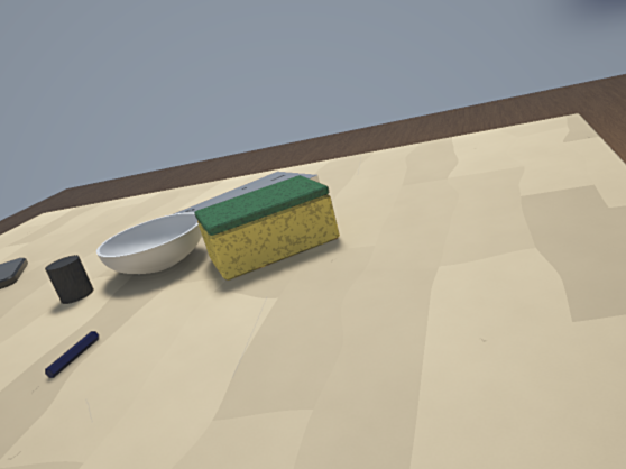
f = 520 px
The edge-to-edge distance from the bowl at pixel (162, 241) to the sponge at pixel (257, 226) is 0.5 centimeters.
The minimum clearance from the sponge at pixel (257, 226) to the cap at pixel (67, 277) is 9.5 centimeters.
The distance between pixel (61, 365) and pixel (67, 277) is 11.0 centimeters.
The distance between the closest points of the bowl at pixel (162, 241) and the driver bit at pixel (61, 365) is 7.0 centimeters.
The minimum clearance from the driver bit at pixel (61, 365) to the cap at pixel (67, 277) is 8.1 centimeters.
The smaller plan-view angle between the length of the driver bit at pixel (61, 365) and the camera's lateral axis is 71 deg.
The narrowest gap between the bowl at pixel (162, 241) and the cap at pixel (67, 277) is 1.3 centimeters.
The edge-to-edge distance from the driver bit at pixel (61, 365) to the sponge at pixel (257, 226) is 8.7 centimeters.
